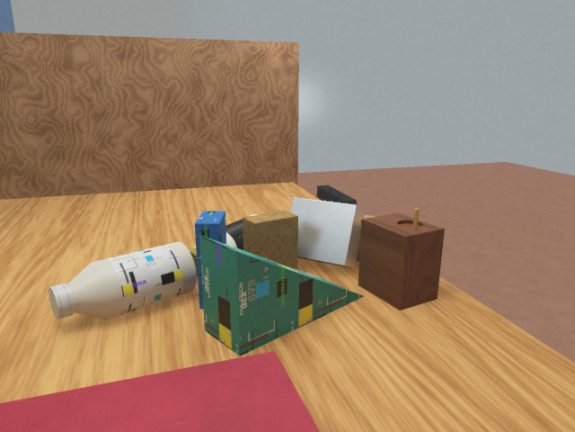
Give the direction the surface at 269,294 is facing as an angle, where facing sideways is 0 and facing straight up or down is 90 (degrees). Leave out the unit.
0
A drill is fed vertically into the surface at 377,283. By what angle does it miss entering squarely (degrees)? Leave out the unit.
90
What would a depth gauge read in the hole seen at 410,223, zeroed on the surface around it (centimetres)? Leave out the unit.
0.4
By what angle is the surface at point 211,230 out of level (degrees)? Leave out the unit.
90
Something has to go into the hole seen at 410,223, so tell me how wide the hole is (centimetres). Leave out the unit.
2.6
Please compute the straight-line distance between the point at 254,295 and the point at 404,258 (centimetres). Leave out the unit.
15.7
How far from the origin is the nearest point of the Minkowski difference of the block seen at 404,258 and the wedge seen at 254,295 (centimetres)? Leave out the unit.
1.1
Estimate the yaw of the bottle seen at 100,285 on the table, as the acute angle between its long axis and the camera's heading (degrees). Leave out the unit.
49
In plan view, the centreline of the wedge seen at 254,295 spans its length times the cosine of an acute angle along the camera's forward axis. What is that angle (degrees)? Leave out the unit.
48
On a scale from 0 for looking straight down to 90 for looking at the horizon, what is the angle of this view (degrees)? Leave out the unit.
74
